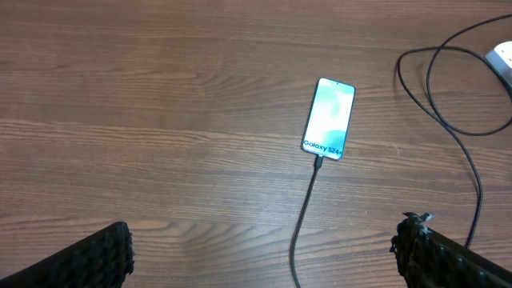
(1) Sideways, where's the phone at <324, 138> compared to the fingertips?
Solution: Right 4.9 in.
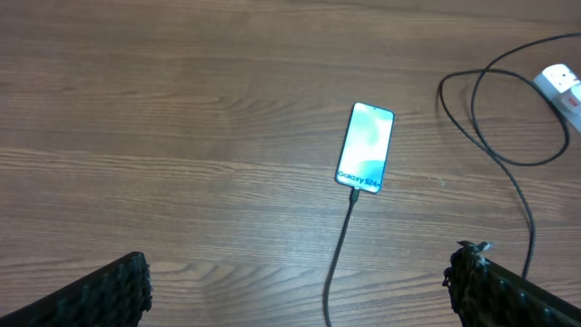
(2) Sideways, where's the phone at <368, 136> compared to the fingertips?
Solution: Right 5.2 in.
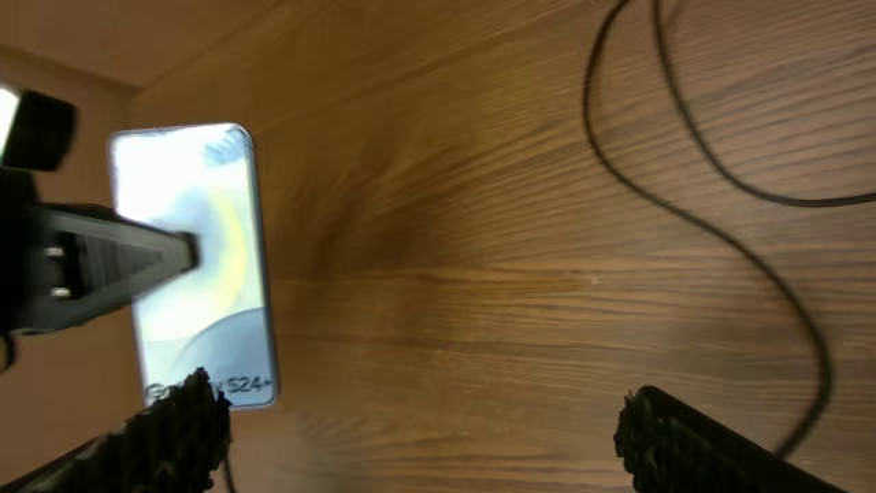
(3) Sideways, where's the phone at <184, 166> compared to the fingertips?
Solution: Left 5.3 in.
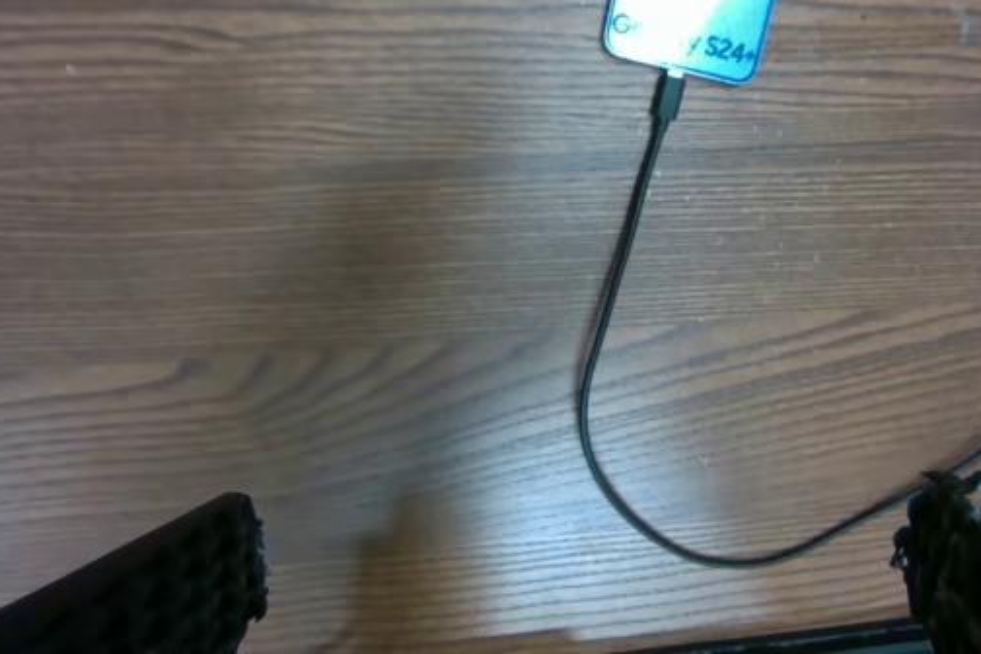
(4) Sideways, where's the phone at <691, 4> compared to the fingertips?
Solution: Right 2.3 in.
